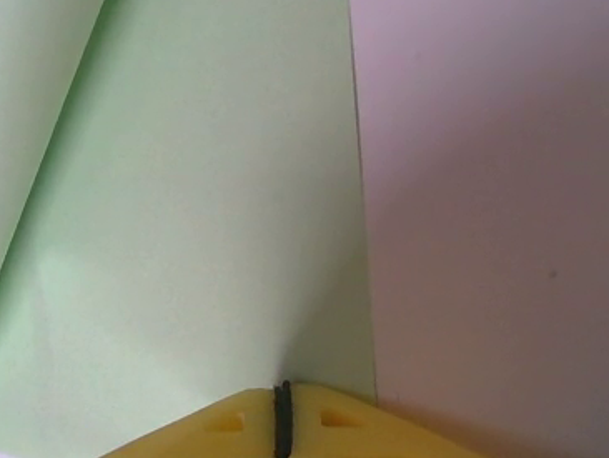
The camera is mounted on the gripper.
What's the distance from my viewpoint to the point at (471, 87), in cm? Answer in JSON.

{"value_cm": 6.8}

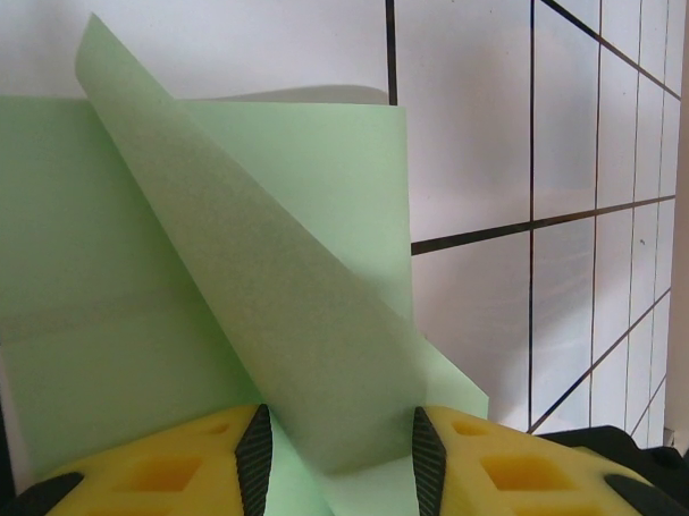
What's the distance from my viewpoint to the point at (164, 306), in cm? Answer in JSON.

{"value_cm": 8.2}

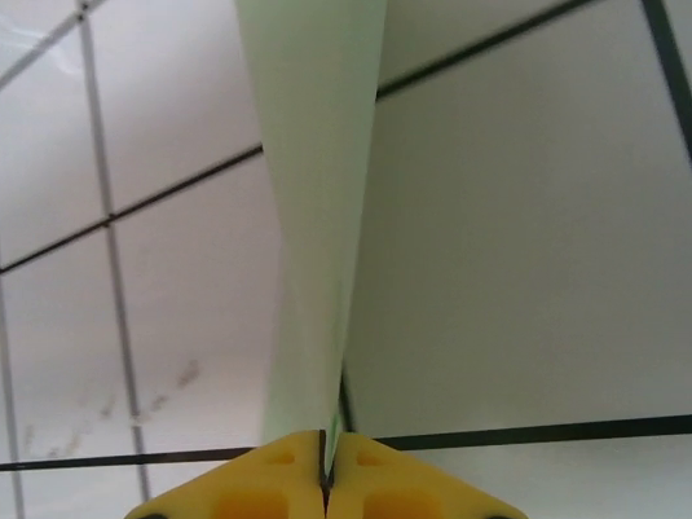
What's the distance from my viewpoint to the point at (154, 375), in cm? Answer in JSON.

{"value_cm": 19.6}

